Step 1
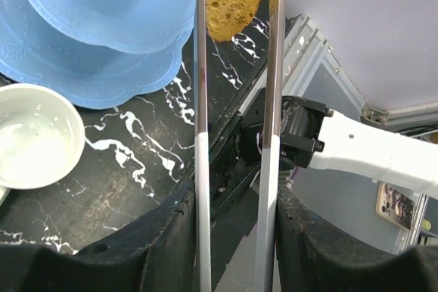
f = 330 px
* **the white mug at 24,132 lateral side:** Left
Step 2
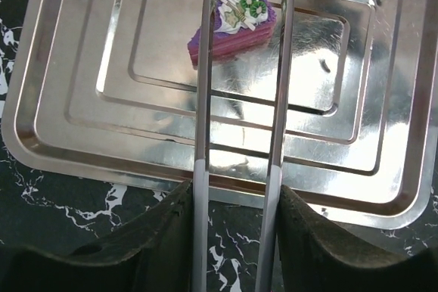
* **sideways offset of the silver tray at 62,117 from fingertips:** 14 cm to the left
